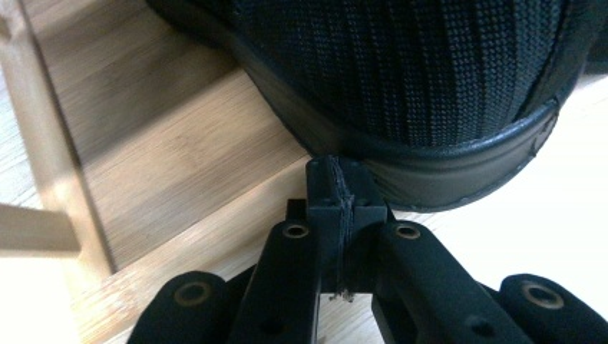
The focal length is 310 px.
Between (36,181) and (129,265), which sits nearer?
(129,265)

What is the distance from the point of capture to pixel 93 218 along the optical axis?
136 millimetres

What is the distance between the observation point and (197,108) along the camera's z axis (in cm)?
14.9

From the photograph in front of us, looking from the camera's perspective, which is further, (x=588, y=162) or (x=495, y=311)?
(x=588, y=162)

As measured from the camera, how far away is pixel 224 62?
15.4 cm

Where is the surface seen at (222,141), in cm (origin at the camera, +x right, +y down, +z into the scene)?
(-3.6, -1.4, 14.2)

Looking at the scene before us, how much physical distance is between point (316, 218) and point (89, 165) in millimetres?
128

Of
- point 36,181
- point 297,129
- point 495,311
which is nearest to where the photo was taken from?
point 495,311

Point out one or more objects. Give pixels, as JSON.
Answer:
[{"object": "black knit shoe", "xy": [423, 79]}]

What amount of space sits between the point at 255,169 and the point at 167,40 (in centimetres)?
9.0

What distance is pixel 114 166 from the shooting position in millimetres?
146

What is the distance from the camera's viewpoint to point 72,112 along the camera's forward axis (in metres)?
0.158

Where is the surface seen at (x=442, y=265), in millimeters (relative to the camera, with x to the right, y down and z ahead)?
(28, 19, 62)

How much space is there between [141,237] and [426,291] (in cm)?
12.1

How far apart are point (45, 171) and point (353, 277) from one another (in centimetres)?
15.2

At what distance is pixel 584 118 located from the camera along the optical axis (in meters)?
0.128

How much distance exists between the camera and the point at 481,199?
0.124m

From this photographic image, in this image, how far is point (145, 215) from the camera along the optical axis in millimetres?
137
